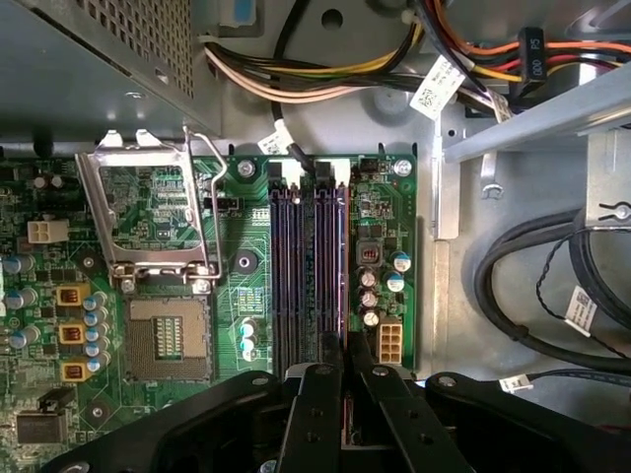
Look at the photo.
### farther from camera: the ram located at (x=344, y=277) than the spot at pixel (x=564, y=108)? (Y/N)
Y

